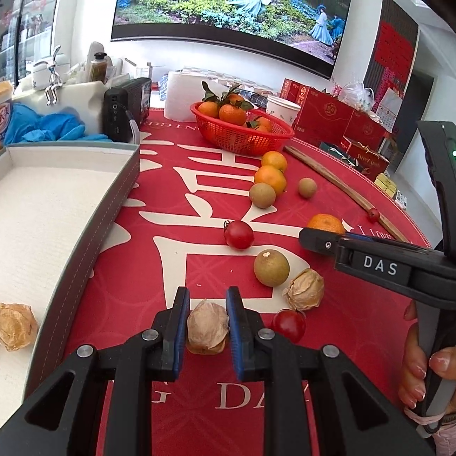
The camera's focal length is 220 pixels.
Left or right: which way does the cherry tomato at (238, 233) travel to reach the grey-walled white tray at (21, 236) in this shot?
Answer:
left
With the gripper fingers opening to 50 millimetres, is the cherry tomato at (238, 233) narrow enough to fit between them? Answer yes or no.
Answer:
yes
